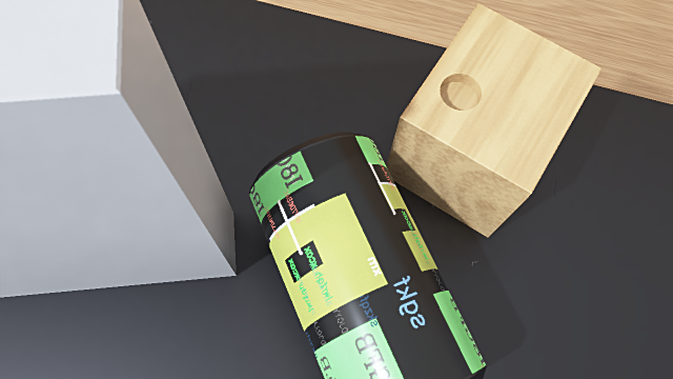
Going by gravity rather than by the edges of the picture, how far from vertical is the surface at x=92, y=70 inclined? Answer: About 90 degrees
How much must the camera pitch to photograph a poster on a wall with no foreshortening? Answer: About 70 degrees
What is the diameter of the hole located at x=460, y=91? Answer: About 2 cm
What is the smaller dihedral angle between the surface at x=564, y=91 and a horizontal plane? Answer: About 0 degrees
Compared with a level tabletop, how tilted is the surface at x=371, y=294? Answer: About 7 degrees
